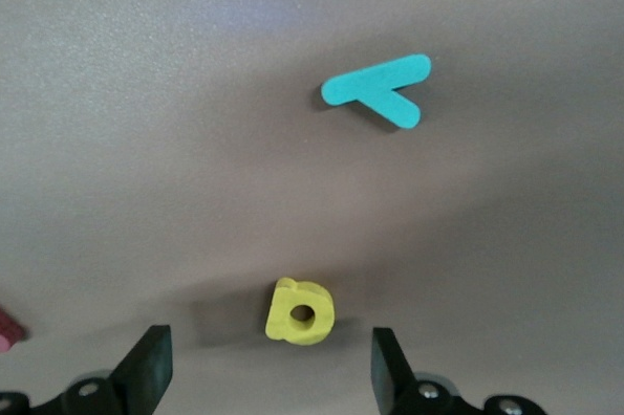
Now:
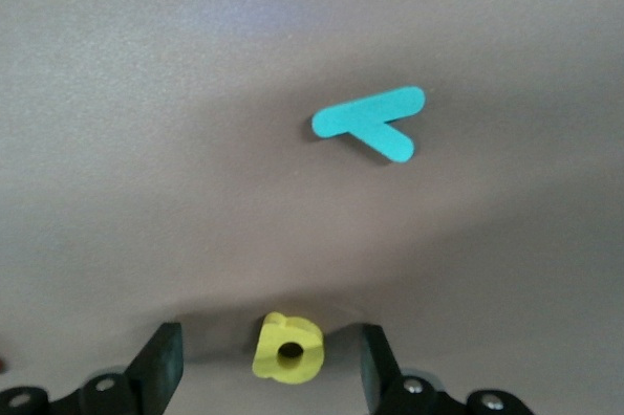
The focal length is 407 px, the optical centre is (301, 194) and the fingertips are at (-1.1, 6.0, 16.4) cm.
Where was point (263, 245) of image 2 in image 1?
[274, 212]
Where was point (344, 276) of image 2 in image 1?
[353, 242]
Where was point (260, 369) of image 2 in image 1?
[273, 331]
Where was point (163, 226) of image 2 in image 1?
[176, 196]
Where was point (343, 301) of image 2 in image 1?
[353, 269]
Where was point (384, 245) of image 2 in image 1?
[392, 212]
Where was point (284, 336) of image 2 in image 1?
[296, 299]
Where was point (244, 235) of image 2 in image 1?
[256, 202]
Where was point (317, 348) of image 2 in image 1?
[327, 310]
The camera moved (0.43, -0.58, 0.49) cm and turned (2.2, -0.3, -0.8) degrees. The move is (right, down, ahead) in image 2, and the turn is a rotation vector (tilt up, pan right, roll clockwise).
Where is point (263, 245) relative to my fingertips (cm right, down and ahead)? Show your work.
Match in image 1: (274, 212)
Lens distortion: small
Corrected for the turn = (274, 212) rotated by (-2.2, 0.3, 0.8) degrees = (276, 227)
Parallax in y = 227 - 245 = -18 px
Pixels from centre = 227 - 194 = 33 px
Depth = (focal length * move down - pixels from centre * move ahead) / parallax = (407 * (-0.58) - 33 * 0.49) / (-18) = (-236.06 - 16.17) / (-18) = -252.23 / (-18) = 14.0 cm
Right of the camera = (x - centre x) * depth / focal length = (263 - 301) * 14.0 / 407 = -1.3 cm
Down from the camera = (y - centre y) * depth / focal length = (245 - 194) * 14.0 / 407 = 1.8 cm
From the fingertips = (right, down, depth) - fingertips = (-1.3, 1.8, 14.0) - (-1.1, 6.0, 16.4) = (-0.2, -4.2, -2.4) cm
Between the fingers? no
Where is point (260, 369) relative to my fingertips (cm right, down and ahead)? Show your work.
Match in image 1: (273, 331)
Lens distortion: small
Corrected for the turn = (273, 331) rotated by (-2.2, 0.3, 0.8) degrees = (273, 348)
Parallax in y = 348 - 369 = -21 px
Pixels from centre = 348 - 194 = 154 px
Depth = (focal length * move down - pixels from centre * move ahead) / parallax = (407 * (-0.58) - 154 * 0.49) / (-21) = (-236.06 - 75.46) / (-21) = -311.52 / (-21) = 14.8 cm
Right of the camera = (x - centre x) * depth / focal length = (260 - 301) * 14.8 / 407 = -1.5 cm
Down from the camera = (y - centre y) * depth / focal length = (369 - 194) * 14.8 / 407 = 6.4 cm
From the fingertips = (right, down, depth) - fingertips = (-1.5, 6.4, 14.8) - (-1.1, 6.0, 16.4) = (-0.4, 0.4, -1.6) cm
Between the fingers? yes
